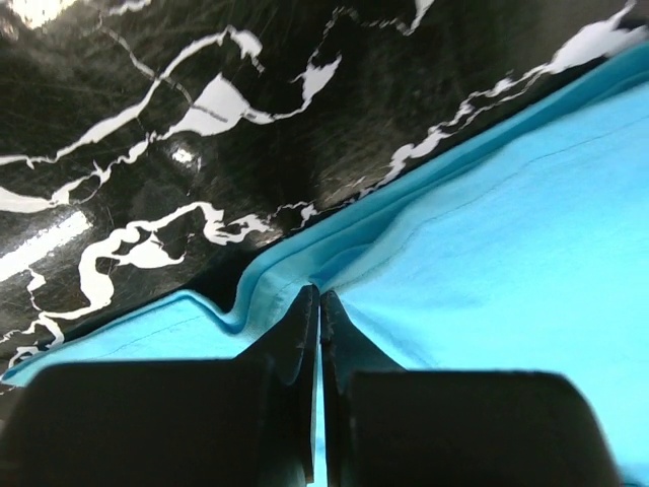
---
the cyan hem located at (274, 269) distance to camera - 0.15 m.
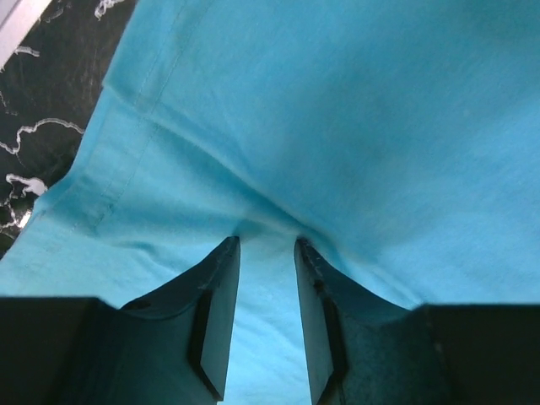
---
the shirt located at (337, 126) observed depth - 0.12 m.
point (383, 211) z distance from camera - 0.13 m.
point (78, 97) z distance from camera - 0.13 m.
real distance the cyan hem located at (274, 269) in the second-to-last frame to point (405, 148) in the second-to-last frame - 0.06 m.
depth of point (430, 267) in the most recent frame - 0.15 m.
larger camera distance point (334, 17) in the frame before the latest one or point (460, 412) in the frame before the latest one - Point (334, 17) in the frame before the latest one.
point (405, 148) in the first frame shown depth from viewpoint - 0.13 m.
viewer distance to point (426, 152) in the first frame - 0.13 m.
